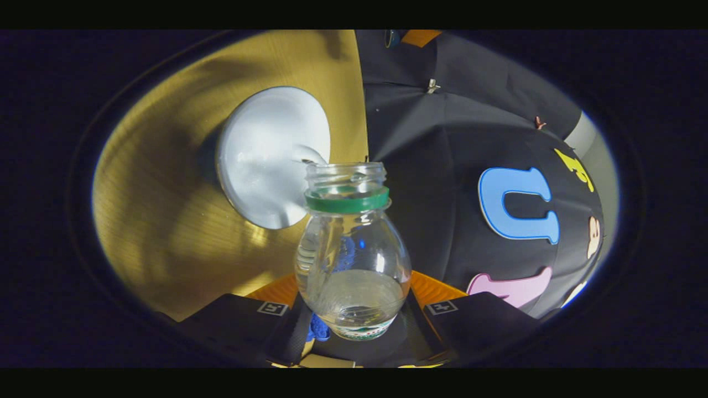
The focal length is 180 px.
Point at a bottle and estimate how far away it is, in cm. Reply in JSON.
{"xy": [352, 261], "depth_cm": 8.4}
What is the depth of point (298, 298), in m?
0.10
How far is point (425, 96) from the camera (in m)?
0.45
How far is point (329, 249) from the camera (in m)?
0.09
